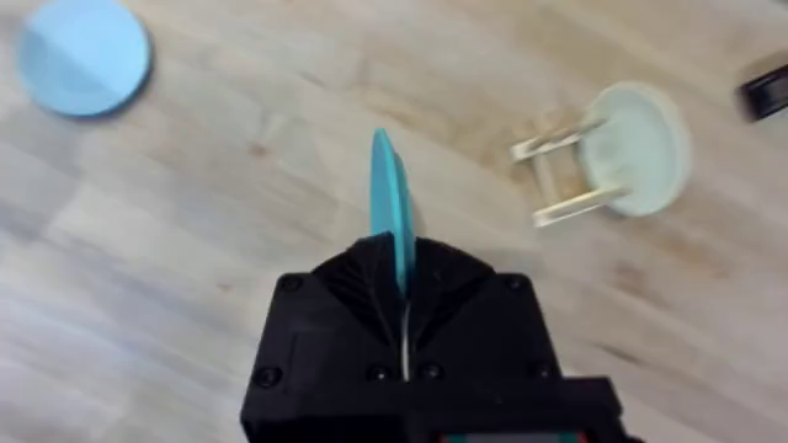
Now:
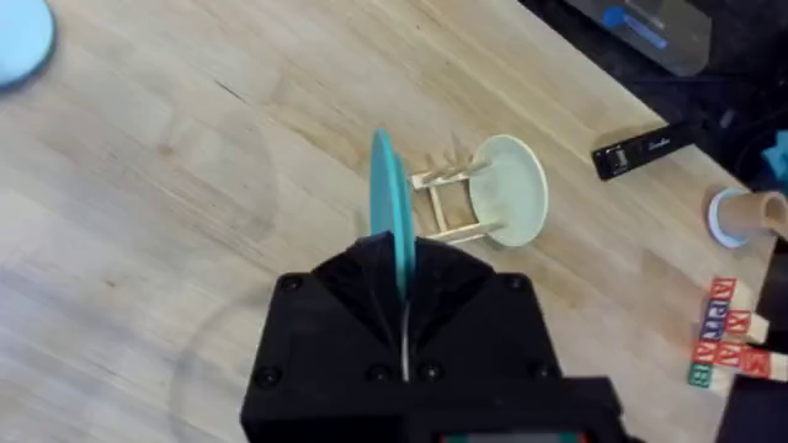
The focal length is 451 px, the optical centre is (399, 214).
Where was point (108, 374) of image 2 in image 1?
[232, 372]
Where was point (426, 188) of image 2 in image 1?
[529, 158]
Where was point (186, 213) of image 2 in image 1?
[285, 211]
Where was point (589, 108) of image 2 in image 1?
[729, 37]
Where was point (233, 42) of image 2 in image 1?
[311, 28]
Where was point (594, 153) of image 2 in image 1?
[741, 88]
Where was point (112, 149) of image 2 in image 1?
[211, 155]
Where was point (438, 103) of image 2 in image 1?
[538, 60]
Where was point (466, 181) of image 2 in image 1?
[579, 144]
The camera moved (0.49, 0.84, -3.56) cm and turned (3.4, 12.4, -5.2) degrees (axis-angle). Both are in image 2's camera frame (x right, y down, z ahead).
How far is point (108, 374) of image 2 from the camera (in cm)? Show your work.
Same point in image 1: (232, 372)
Lens distortion: small
Corrected for the turn = (232, 372) rotated by (-3.4, -12.4, 5.2) degrees = (86, 401)
Disparity in y = 401 − 374 = 27 px
Pixels from centre = 401 − 214 = 187 px
Depth = (focal length × move down − pixels from centre × move ahead) ÷ disparity = (451 × 0.84 − 187 × (-3.56)) ÷ 27 = (378.84 − (-665.72)) ÷ 27 = 1044.56 ÷ 27 = 38.7 cm
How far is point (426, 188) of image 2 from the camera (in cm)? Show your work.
Same point in image 1: (529, 158)
Lens distortion: small
Corrected for the turn = (529, 158) rotated by (-3.4, -12.4, 5.2) degrees = (431, 194)
Disparity in y = 194 − 188 = 6 px, too small to triangulate
Estimated depth ≈ 50.4 cm
